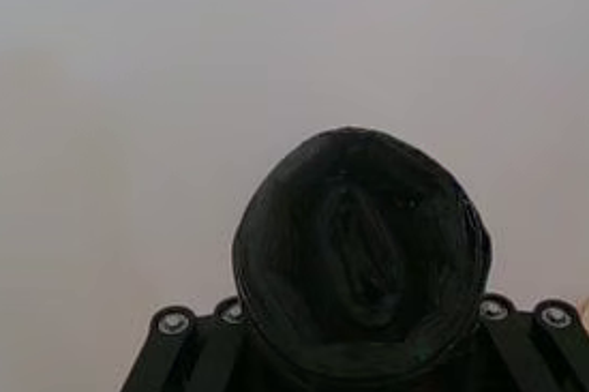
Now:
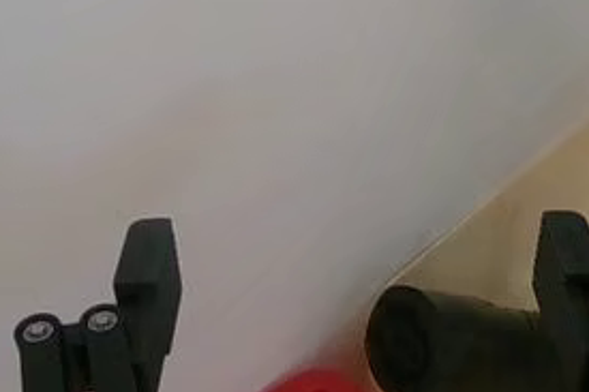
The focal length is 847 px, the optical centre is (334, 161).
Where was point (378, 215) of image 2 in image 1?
out of view
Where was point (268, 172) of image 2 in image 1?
[509, 188]
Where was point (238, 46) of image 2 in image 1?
[492, 90]
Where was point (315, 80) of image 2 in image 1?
[546, 121]
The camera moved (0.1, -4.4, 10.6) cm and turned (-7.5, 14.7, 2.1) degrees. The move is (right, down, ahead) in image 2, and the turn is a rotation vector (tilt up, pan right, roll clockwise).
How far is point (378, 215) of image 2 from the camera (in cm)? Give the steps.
Match in image 1: out of view, so can't triangulate
Depth: about 35.8 cm
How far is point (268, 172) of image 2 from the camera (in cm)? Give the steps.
Match in image 1: (509, 188)
Lens distortion: small
Corrected for the turn = (509, 188) rotated by (7.5, -14.7, -2.1) degrees = (288, 74)
Parallax in y = 74 - 172 = -98 px
Pixels from centre = 74 - 161 = -87 px
Depth = (focal length * move down - pixels from centre * move ahead) / parallax = (847 * (-4.4) - (-87) * 10.6) / (-98) = (-3726.8 - (-922.2)) / (-98) = -2804.6 / (-98) = 28.6 cm
